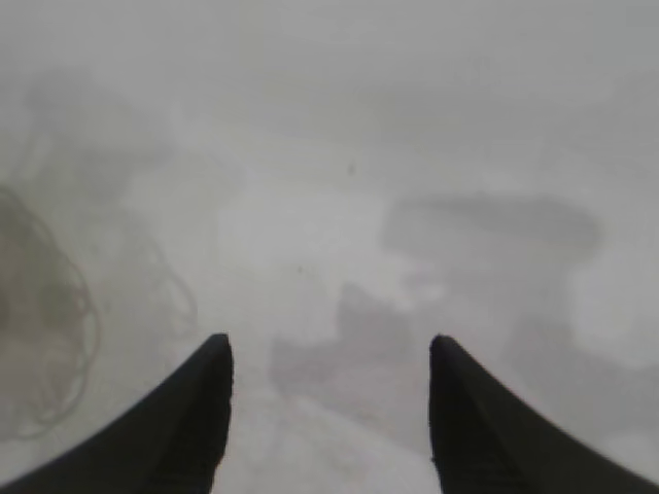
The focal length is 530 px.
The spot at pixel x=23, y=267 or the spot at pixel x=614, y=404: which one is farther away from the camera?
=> That's the spot at pixel x=23, y=267.
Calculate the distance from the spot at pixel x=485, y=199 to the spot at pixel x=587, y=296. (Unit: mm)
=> Somewhere around 52 millimetres.
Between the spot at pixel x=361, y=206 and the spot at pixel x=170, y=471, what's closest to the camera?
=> Looks like the spot at pixel x=170, y=471.
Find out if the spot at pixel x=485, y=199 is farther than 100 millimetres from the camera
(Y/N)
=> Y
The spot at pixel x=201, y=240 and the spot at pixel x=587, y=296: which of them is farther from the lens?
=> The spot at pixel x=201, y=240 lies farther out.
